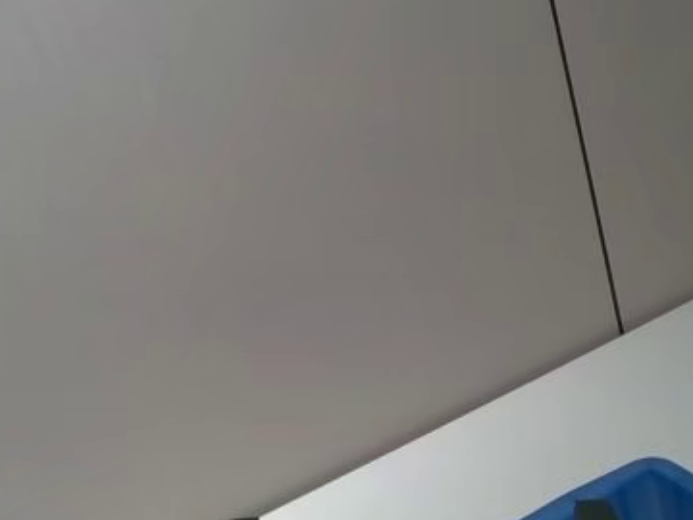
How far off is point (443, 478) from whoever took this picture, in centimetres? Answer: The depth is 53.8 cm.
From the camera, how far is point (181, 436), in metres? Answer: I'd estimate 0.541 m.
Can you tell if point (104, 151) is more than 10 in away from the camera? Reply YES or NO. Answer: YES
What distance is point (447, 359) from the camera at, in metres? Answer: The depth is 0.606 m.
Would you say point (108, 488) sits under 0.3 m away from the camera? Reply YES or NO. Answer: NO
